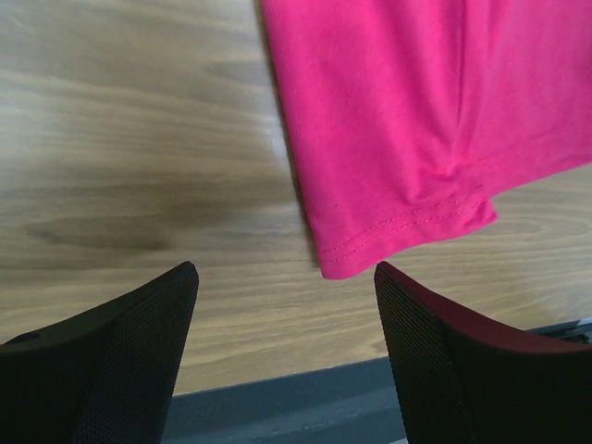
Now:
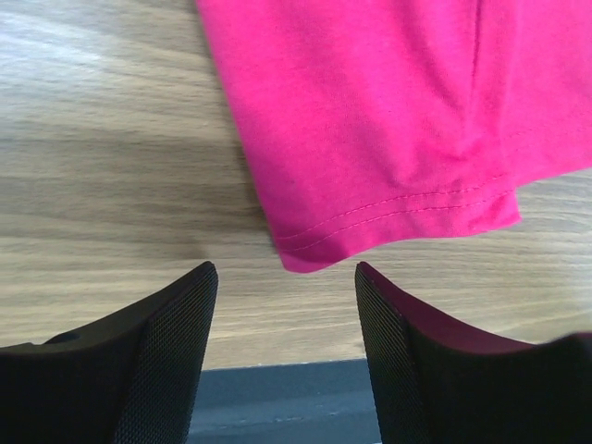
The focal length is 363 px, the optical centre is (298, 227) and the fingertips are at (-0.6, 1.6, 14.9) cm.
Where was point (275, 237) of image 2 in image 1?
[320, 251]
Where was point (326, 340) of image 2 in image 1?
[349, 343]
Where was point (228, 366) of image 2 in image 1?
[268, 377]
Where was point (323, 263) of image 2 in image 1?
[355, 270]
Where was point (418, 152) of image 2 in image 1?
[422, 176]
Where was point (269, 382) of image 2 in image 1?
[300, 389]
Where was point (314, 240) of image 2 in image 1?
[349, 252]
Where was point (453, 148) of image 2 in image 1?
[445, 171]
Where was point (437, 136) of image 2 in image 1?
[434, 164]
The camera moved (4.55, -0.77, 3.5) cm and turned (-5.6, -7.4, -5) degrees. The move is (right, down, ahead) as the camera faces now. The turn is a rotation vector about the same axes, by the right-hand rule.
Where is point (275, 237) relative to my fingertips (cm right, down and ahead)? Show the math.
Same point in image 1: (320, 251)
Lens distortion: small
Without the rotation = (320, 251) rotated by (5.6, 7.4, 5) degrees = (367, 219)
Shift in x = 367 − 275 = 92 px
Pixels from centre = 367 − 298 = 69 px
Depth = (focal length × move right − pixels from centre × move ahead) ÷ shift = (363 × 4.55 − 69 × 3.5) ÷ 92 = (1651.65 − 241.5) ÷ 92 = 1410.15 ÷ 92 = 15.3 cm
Right of the camera = (x − centre x) × depth ÷ focal length = (275 − 298) × 15.3 ÷ 363 = -1.0 cm
Down from the camera = (y − centre y) × depth ÷ focal length = (237 − 227) × 15.3 ÷ 363 = 0.4 cm
Offset = (right, down, depth) − fingertips = (-1.0, 0.4, 15.3) − (-0.6, 1.6, 14.9) = (-0.4, -1.2, 0.4) cm
Between the fingers? maybe
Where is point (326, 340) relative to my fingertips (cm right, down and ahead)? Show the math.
Same point in image 1: (349, 343)
Lens distortion: small
Without the rotation = (349, 343) rotated by (5.6, 7.4, 5) degrees = (387, 313)
Shift in x = 387 − 326 = 61 px
Pixels from centre = 387 − 298 = 89 px
Depth = (focal length × move right − pixels from centre × move ahead) ÷ shift = (363 × 4.55 − 89 × 3.5) ÷ 61 = (1651.65 − 311.5) ÷ 61 = 1340.15 ÷ 61 = 22.0 cm
Right of the camera = (x − centre x) × depth ÷ focal length = (326 − 298) × 22.0 ÷ 363 = 1.7 cm
Down from the camera = (y − centre y) × depth ÷ focal length = (340 − 227) × 22.0 ÷ 363 = 6.8 cm
Offset = (right, down, depth) − fingertips = (1.7, 6.8, 22.0) − (-0.6, 1.6, 14.9) = (2.3, 5.2, 7.1) cm
Between the fingers? no
